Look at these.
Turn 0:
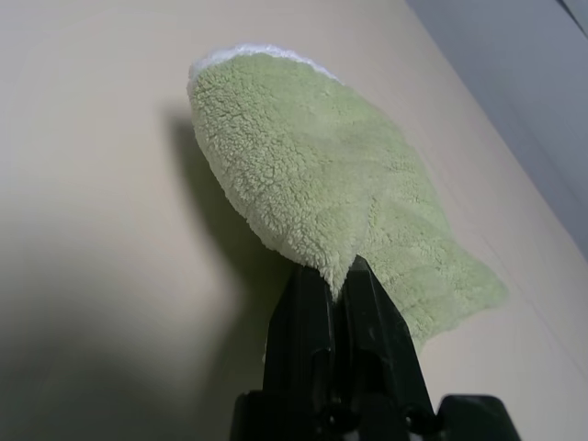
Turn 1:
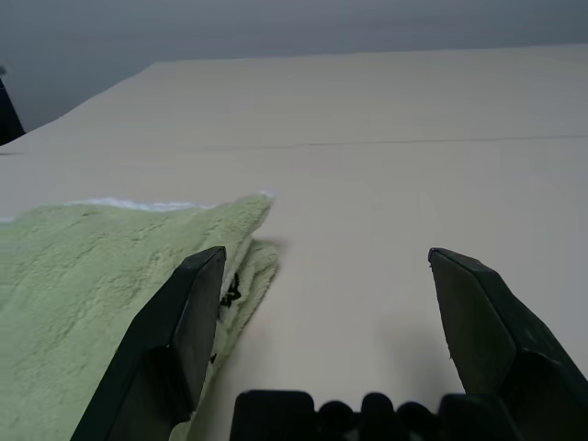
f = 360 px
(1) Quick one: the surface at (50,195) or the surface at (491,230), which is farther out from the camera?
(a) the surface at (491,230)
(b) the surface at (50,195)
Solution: b
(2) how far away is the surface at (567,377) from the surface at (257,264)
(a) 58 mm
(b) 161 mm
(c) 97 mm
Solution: b
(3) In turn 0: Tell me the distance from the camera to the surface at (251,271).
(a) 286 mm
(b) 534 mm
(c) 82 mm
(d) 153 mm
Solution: d
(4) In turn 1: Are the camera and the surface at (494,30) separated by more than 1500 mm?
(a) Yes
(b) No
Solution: b
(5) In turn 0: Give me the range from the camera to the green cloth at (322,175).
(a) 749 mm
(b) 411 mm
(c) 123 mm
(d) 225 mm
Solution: c
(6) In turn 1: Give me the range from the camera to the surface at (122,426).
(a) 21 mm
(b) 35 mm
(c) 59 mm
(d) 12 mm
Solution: c
